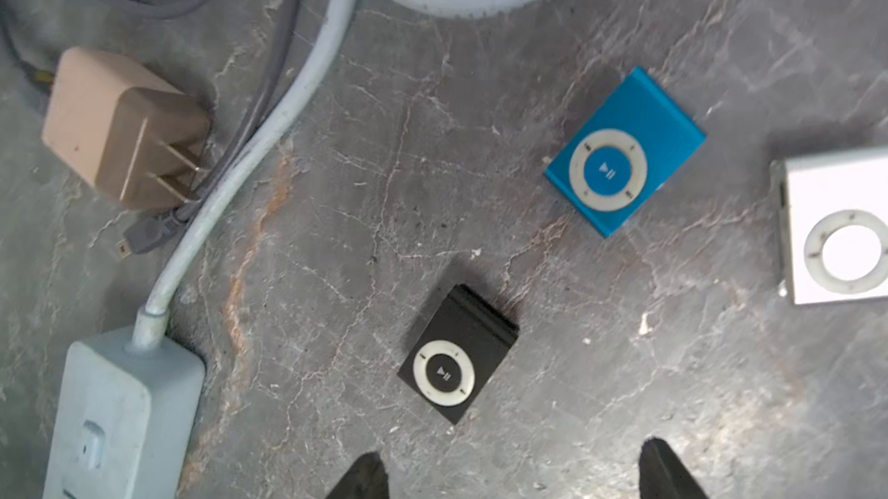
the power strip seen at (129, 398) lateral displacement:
0.149 meters to the left
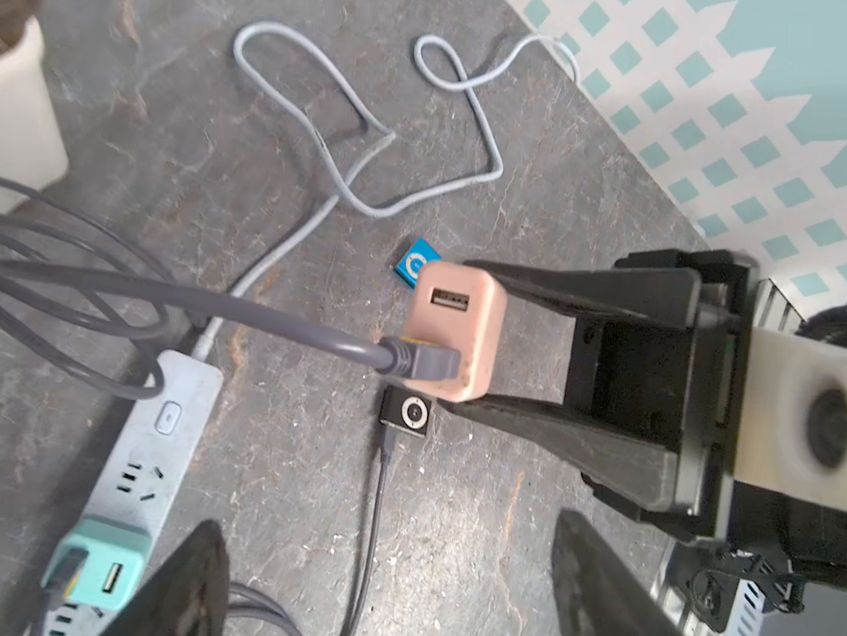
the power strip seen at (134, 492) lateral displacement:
0.151 meters to the left
